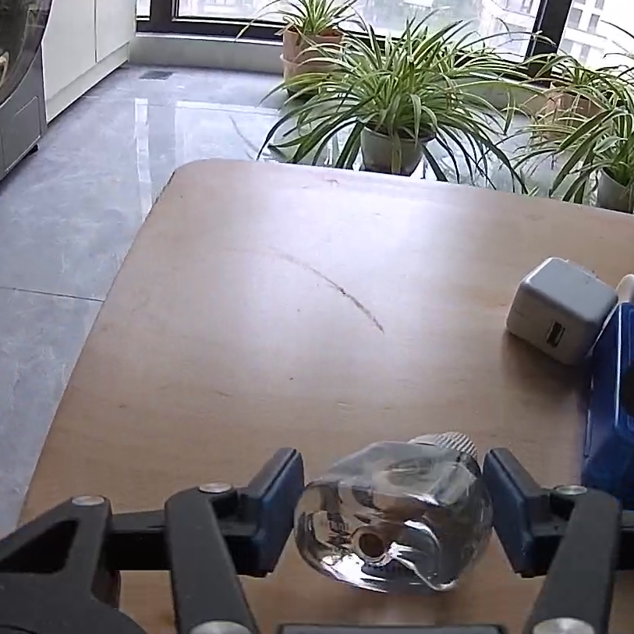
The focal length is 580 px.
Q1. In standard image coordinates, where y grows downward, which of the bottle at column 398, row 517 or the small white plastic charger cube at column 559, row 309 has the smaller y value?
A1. the small white plastic charger cube

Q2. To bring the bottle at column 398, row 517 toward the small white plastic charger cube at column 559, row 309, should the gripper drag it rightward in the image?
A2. yes

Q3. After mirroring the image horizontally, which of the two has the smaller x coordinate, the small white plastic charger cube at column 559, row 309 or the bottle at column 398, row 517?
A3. the small white plastic charger cube

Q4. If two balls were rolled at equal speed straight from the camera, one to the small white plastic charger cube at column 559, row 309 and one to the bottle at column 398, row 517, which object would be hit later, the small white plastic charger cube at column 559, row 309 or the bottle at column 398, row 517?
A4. the small white plastic charger cube

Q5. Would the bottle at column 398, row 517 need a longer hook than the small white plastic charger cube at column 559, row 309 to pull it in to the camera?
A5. no

